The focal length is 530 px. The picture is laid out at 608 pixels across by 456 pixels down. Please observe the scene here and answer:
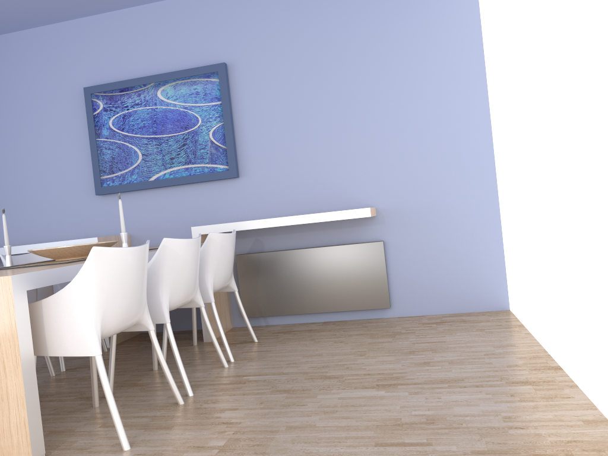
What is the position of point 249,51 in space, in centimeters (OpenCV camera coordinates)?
(-43, -139, 414)

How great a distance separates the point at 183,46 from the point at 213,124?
71cm

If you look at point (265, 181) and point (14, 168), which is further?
point (14, 168)

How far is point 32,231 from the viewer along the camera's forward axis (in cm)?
462

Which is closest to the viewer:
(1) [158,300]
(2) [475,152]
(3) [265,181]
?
(1) [158,300]

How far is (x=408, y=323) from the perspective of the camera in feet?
12.2

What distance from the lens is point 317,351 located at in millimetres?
3215

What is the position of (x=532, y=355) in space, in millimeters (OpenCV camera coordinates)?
(1154, 647, 2662)

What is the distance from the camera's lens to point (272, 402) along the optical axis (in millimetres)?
2380

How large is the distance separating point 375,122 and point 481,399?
2.35 meters

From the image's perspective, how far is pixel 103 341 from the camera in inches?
152

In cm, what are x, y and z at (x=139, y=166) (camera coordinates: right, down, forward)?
(-134, -50, 430)

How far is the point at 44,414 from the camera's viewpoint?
2559 millimetres

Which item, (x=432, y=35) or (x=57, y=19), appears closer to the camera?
(x=432, y=35)

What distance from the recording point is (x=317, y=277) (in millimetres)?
4016

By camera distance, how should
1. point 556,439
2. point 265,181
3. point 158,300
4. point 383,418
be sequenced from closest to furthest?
1. point 556,439
2. point 383,418
3. point 158,300
4. point 265,181

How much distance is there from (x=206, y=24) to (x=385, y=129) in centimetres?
167

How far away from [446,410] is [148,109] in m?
3.31

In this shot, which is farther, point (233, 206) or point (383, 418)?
point (233, 206)

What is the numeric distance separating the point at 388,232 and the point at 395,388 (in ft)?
5.69

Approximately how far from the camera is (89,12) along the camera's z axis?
4.34 metres

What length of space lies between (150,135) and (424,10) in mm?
2322

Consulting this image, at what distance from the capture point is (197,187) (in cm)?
428
